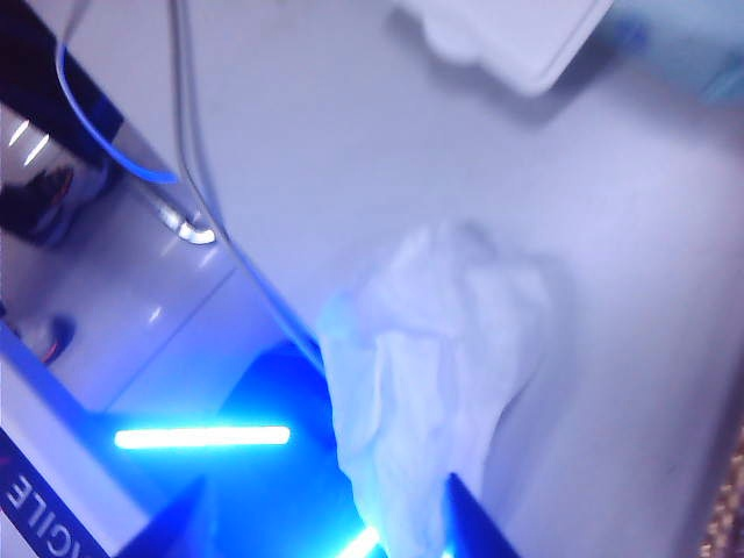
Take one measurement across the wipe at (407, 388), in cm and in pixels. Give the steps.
Real size ≈ 12.2 cm
Edges: (356, 505), (478, 228)
Size in pixels = sqrt((478 - 356)^2 + (505 - 228)^2) = 303 px
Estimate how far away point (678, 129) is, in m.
0.206
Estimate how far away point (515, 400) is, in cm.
20.5
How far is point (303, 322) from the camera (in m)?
0.238
